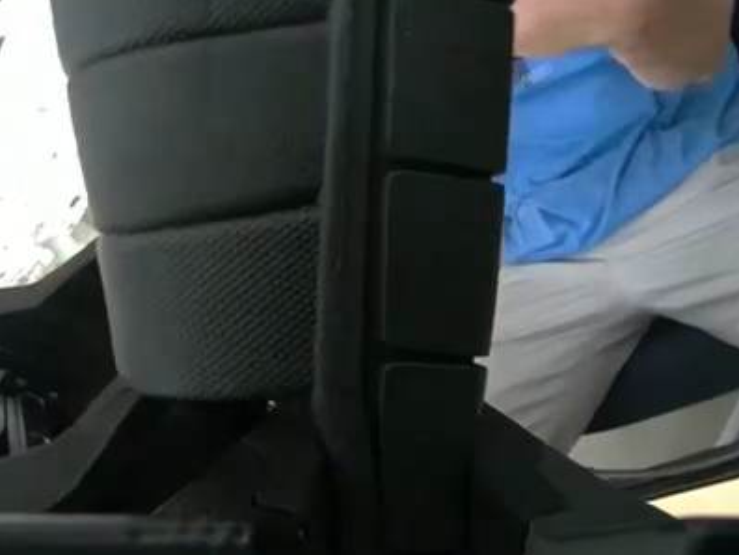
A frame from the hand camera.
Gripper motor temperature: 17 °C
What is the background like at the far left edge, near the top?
It is a very bright, washed-out white area.

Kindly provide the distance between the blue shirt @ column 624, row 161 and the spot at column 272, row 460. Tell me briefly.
About 1.01 m.

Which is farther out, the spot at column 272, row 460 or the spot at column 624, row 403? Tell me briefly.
The spot at column 624, row 403 is deeper.

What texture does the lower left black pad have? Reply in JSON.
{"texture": "fine raised bumps in diagonal rows"}

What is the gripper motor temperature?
17 °C

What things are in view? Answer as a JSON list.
["black segmented gripper fingers", "person's arm or hand", "blue shirt", "light grey pants"]

